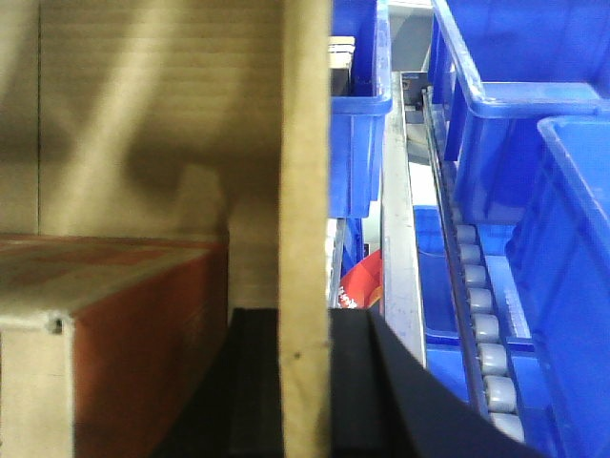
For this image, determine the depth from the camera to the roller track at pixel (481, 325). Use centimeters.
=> ~48.5 cm
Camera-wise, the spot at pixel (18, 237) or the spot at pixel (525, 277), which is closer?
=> the spot at pixel (18, 237)
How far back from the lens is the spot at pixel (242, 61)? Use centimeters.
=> ~24.6 cm
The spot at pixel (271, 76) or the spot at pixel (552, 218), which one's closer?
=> the spot at pixel (271, 76)
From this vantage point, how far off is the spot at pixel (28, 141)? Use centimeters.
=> ~26.8 cm
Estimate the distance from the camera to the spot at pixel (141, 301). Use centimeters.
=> ~15.7 cm
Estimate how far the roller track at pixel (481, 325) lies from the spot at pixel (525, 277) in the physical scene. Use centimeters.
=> ~6.8 cm
